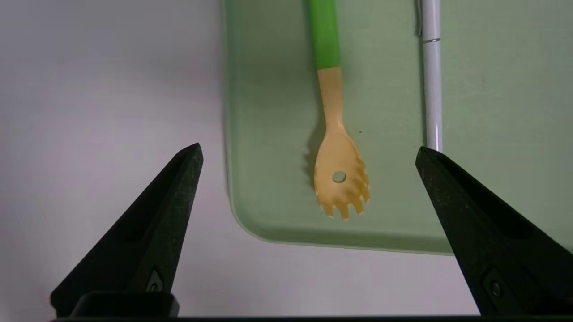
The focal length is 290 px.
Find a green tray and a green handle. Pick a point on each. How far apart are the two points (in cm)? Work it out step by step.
Green tray: pixel (506, 36), depth ≈ 16.6 cm
Green handle: pixel (329, 52), depth ≈ 16.5 cm
Offset in the image plane ≈ 10.4 cm
Depth offset = 16.6 − 16.5 = 0.1 cm
Distance = √(offset in the image plane² + depth offset²) = √(10.4² + 0.1²) = 10.4 cm
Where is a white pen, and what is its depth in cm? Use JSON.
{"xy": [434, 108], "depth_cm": 17.8}
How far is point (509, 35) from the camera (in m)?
0.17
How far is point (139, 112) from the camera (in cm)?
20.2
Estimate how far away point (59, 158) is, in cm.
22.0
